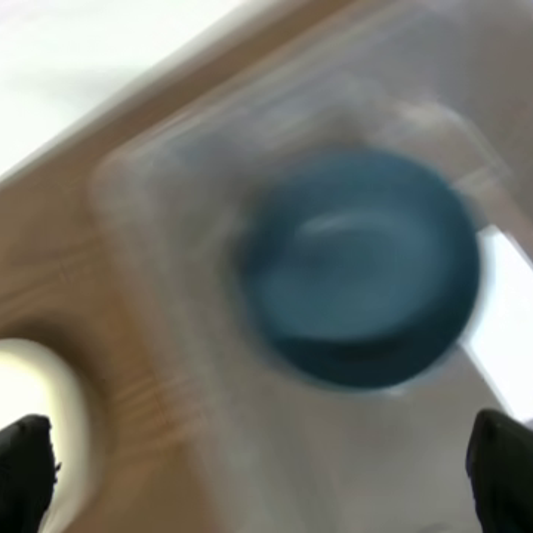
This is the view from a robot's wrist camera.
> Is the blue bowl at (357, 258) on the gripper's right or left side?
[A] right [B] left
[A] right
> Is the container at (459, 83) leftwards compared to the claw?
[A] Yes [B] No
[B] No
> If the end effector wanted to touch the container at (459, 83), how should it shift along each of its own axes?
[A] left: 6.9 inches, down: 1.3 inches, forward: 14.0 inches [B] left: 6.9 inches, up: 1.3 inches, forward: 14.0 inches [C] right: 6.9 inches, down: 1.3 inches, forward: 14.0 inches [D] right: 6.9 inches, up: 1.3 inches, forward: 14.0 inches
[D] right: 6.9 inches, up: 1.3 inches, forward: 14.0 inches
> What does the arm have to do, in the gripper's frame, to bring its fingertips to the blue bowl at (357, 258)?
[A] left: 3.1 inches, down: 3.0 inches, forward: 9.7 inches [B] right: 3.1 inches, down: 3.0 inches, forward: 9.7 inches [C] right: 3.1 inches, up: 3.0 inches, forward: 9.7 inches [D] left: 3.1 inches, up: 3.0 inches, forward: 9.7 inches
[B] right: 3.1 inches, down: 3.0 inches, forward: 9.7 inches
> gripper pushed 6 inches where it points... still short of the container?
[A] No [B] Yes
[B] Yes
